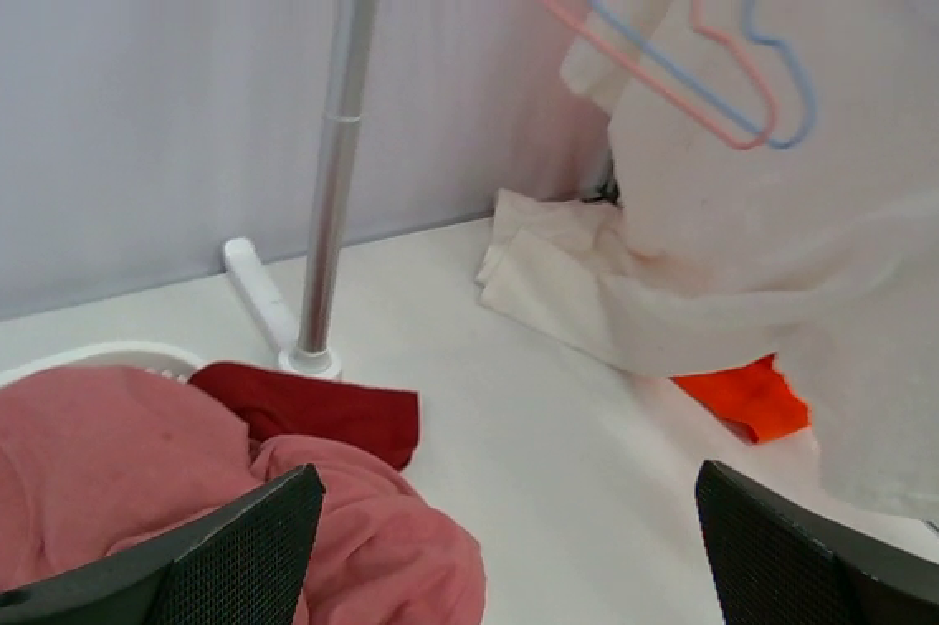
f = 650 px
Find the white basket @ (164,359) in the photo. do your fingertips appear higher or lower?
lower
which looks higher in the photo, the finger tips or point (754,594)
the finger tips
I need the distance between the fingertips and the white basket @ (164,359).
roughly 412 millimeters
